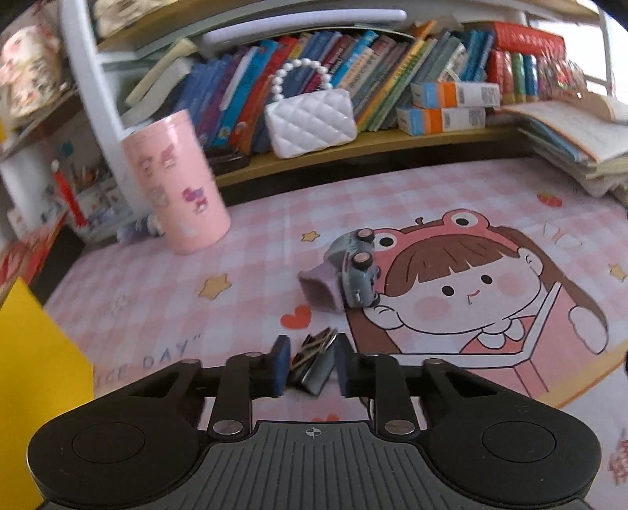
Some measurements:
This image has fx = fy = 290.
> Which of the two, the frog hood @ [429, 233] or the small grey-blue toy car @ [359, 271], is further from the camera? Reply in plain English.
Of the two, the frog hood @ [429, 233] and the small grey-blue toy car @ [359, 271], the farther is the frog hood.
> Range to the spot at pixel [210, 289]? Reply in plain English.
The spot at pixel [210, 289] appears at a camera distance of 27.5 centimeters.
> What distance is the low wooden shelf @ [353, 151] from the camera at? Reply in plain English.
In this image, the depth of the low wooden shelf @ [353, 151] is roughly 39.6 centimeters.
